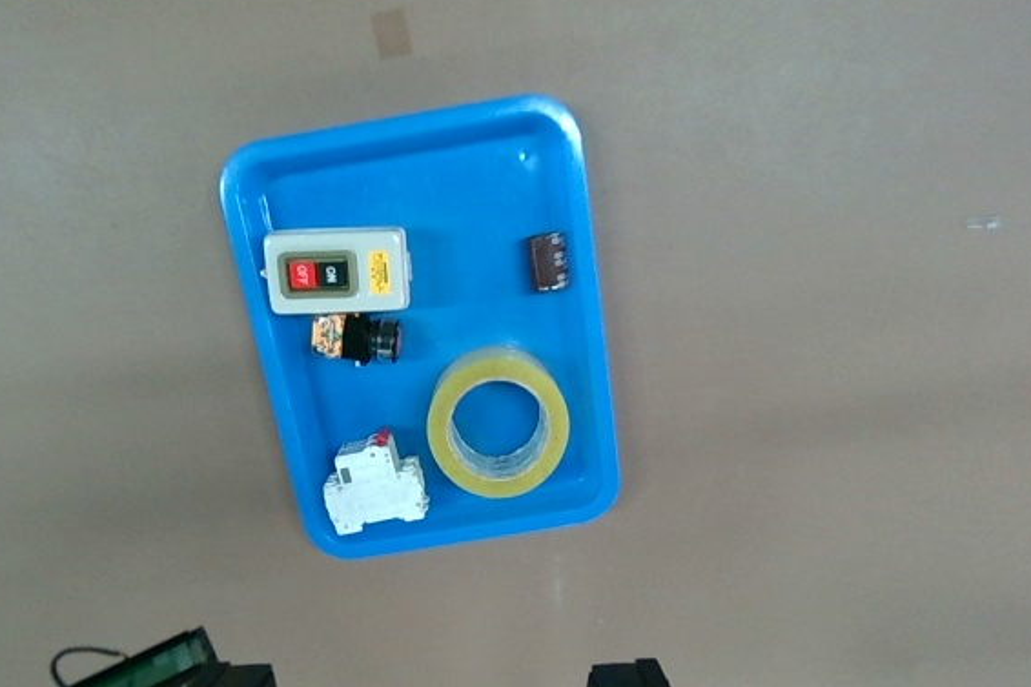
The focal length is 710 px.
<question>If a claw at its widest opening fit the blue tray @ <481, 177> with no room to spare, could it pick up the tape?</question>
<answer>yes</answer>
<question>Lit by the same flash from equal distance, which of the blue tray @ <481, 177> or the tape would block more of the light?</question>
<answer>the blue tray</answer>
